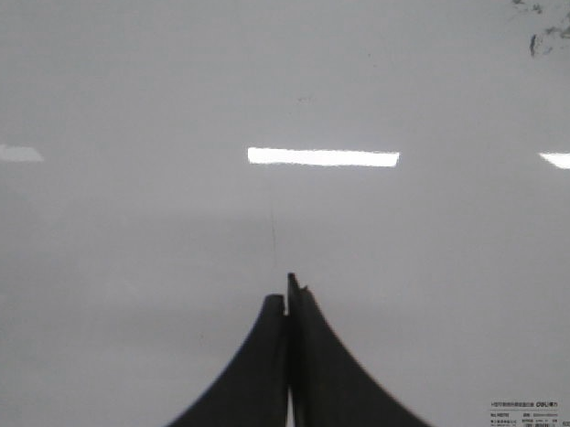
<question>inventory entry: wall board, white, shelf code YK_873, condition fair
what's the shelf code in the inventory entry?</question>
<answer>it's YK_873</answer>
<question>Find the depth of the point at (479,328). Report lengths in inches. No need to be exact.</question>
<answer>Approx. 12 inches</answer>
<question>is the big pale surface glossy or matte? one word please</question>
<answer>glossy</answer>
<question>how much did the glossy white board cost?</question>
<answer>can't tell from the photo</answer>
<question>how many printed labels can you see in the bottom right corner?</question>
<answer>there's just one printed label there.</answer>
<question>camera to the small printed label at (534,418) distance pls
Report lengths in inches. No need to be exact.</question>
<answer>Approx. 11 inches</answer>
